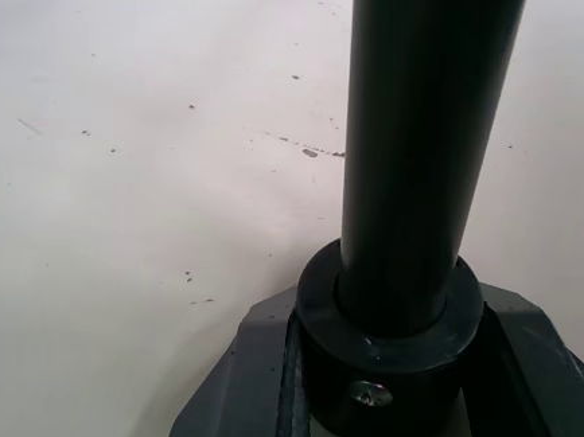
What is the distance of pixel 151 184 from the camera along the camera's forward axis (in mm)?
139

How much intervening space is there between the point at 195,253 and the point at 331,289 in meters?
0.052

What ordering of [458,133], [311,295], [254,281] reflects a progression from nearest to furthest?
[458,133] < [311,295] < [254,281]

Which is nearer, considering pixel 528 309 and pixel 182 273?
pixel 528 309

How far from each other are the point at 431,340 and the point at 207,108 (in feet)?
0.371

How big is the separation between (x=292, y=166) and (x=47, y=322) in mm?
69

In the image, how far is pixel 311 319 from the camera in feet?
0.246

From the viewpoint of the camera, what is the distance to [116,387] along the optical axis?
0.101m

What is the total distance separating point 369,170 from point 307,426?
0.134 feet

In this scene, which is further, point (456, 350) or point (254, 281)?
point (254, 281)

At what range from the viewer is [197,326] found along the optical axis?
0.109 m

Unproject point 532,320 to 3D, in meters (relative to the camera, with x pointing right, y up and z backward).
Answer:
(0.033, -0.014, -0.070)

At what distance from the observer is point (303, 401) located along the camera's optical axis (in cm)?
7.3

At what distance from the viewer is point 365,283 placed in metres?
0.069

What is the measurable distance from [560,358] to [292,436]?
3.6 centimetres

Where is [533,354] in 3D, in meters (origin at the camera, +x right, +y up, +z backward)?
(0.031, -0.018, -0.065)

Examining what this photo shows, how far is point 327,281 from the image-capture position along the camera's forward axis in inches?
3.14

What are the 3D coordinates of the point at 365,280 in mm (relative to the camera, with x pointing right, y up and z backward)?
(10, -8, -68)

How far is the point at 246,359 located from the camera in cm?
6.9

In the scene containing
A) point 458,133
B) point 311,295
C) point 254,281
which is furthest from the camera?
point 254,281

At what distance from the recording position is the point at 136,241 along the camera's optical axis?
127 millimetres

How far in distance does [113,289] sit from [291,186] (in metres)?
0.050

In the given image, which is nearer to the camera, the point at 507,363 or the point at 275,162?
the point at 507,363
